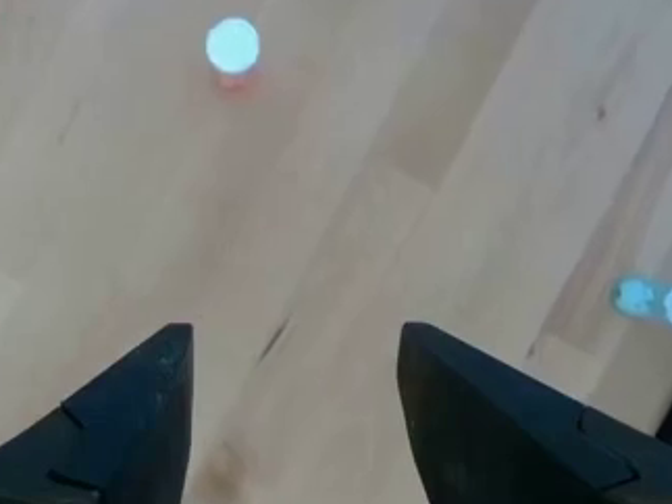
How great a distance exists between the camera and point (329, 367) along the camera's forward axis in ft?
1.357

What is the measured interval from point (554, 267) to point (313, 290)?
0.149 m

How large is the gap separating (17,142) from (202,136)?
10.9cm

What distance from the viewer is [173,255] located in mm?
391

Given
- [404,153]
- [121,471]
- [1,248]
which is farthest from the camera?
[404,153]

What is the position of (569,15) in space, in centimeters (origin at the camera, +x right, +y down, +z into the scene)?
(13.7, -14.1, 42.6)

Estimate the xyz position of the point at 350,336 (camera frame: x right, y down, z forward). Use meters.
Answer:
(0.007, 0.051, 0.415)

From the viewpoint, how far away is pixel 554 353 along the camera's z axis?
0.440 m

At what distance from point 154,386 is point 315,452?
0.352m

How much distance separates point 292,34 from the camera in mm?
396

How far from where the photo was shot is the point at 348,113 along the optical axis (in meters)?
0.405

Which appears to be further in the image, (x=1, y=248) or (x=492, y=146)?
(x=492, y=146)

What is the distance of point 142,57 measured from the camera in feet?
1.246

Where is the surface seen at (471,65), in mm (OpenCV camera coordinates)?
(78, -111, 417)

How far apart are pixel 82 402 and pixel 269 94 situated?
0.341m

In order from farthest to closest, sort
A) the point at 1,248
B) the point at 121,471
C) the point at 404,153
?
the point at 404,153 > the point at 1,248 > the point at 121,471

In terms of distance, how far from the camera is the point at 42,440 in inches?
2.50

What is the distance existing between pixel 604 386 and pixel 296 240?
213 millimetres

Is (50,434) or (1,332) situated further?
(1,332)

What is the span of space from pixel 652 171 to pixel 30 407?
15.86 inches

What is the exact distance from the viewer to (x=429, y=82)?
0.413 metres

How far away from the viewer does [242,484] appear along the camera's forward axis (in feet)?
1.338

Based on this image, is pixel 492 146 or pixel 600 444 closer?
pixel 600 444
